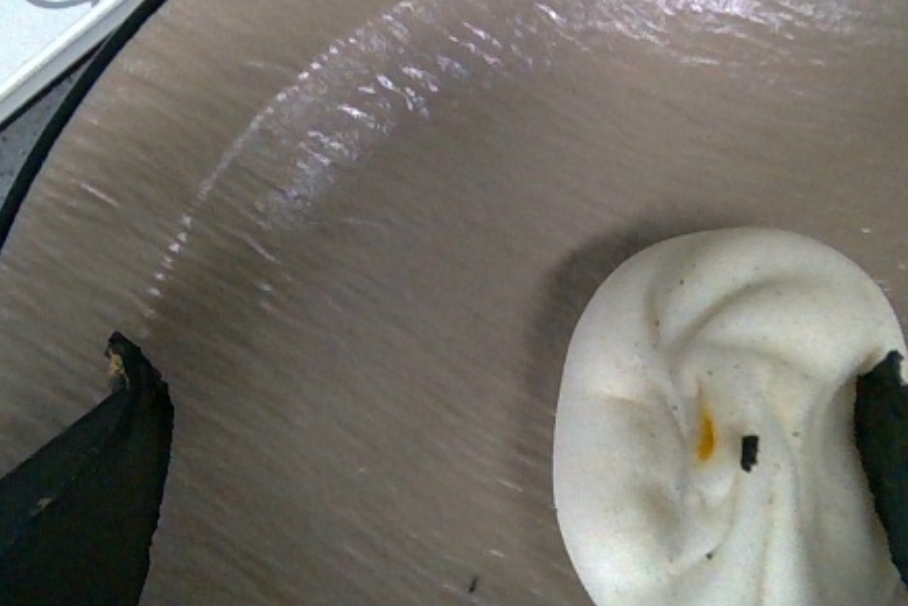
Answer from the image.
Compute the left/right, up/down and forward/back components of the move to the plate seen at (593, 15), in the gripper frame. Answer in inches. 0.8 right / 1.1 up / 2.9 forward
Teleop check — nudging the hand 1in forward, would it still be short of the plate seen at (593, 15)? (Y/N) Y
